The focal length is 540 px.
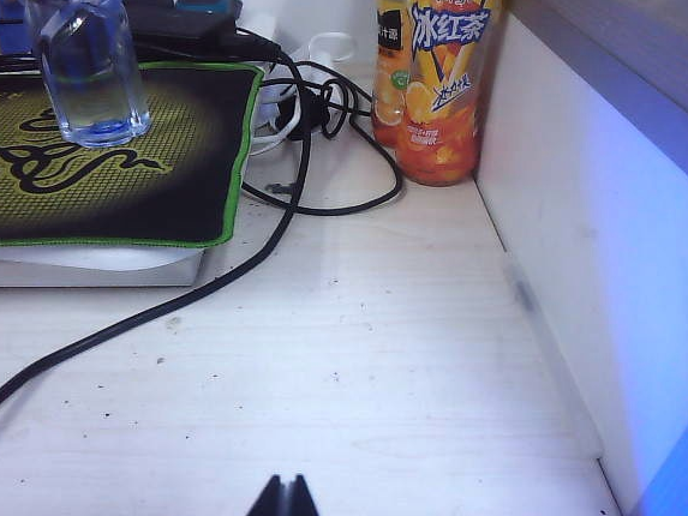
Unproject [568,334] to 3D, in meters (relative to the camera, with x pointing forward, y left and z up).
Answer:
(0.285, -0.116, -0.039)

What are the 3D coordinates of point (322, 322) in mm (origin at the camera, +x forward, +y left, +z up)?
(317, 13, -37)

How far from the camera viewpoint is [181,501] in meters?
0.229

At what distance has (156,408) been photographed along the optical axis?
0.267 m

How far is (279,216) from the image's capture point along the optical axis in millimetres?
406

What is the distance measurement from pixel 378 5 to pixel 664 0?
0.266m

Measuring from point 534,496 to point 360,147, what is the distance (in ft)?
1.125

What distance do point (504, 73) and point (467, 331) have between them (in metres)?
0.188

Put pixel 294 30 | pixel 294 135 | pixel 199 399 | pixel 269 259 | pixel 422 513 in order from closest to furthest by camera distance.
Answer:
pixel 422 513 < pixel 199 399 < pixel 269 259 < pixel 294 135 < pixel 294 30

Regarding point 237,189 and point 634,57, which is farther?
point 237,189

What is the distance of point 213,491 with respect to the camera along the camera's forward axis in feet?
0.763

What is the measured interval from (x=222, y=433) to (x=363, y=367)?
79 mm

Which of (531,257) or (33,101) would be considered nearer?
(531,257)

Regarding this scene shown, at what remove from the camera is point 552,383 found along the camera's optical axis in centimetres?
28.1

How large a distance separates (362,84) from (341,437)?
0.443 meters

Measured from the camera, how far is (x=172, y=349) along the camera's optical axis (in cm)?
29.8

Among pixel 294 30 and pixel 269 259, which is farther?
pixel 294 30

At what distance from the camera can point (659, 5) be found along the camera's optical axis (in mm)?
223

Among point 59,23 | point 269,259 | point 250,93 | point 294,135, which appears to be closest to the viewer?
point 59,23

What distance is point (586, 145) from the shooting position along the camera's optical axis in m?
0.268

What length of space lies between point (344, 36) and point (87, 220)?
46.6cm

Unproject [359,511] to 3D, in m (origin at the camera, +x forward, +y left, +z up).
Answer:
(0.226, -0.006, -0.105)

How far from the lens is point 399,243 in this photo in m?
0.381
